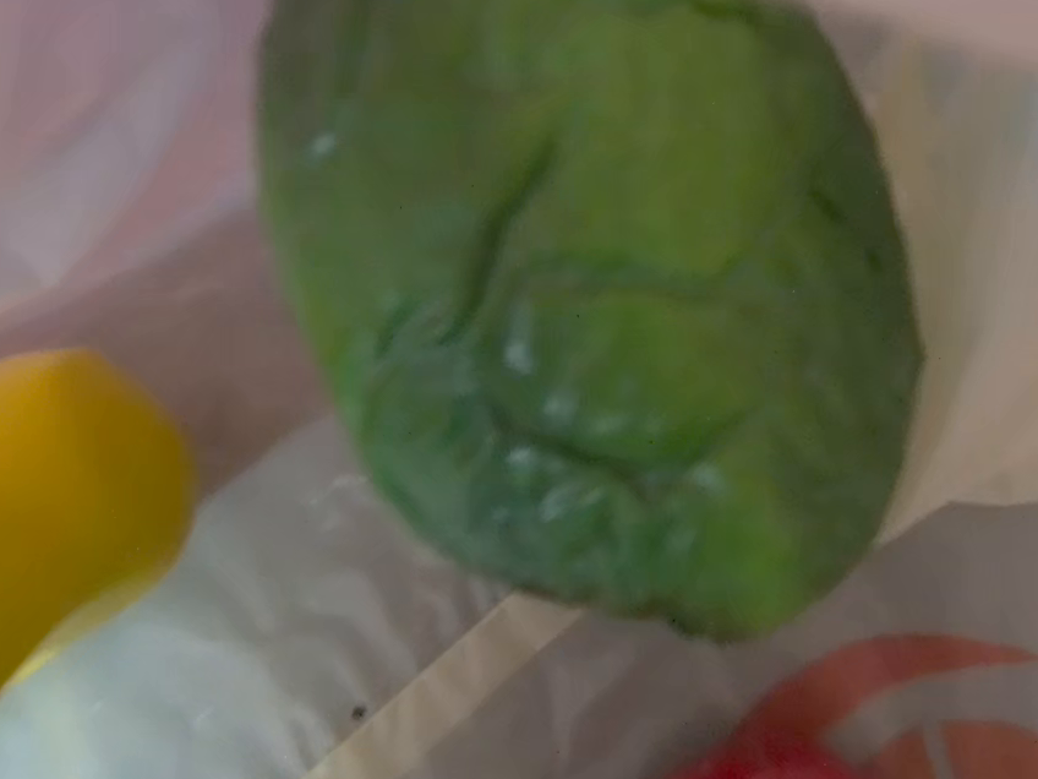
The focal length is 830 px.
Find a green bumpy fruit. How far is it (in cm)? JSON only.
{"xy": [590, 286], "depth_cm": 6.3}
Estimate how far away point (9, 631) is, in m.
0.08
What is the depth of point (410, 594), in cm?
11.6
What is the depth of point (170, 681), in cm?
11.7
